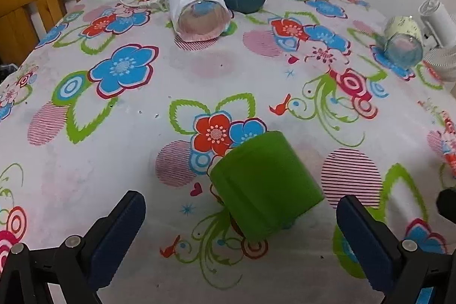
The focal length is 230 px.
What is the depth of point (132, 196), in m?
0.10
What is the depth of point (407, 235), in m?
0.13
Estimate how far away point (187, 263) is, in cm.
12.1
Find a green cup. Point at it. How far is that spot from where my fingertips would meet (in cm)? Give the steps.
Where the fingertips would meet: at (239, 187), depth: about 13.1 cm
Green cup: at (260, 180), depth: about 11.3 cm
Forward = object depth - fingertip depth = 11.3 - 13.1 = -1.8 cm
Right of the fingertips: about 1.1 cm
Down from the fingertips: about -0.8 cm
Distance = sqrt(forward^2 + right^2 + down^2) = sqrt((-1.8)^2 + 1.1^2 + (-0.8)^2) = 2.3 cm
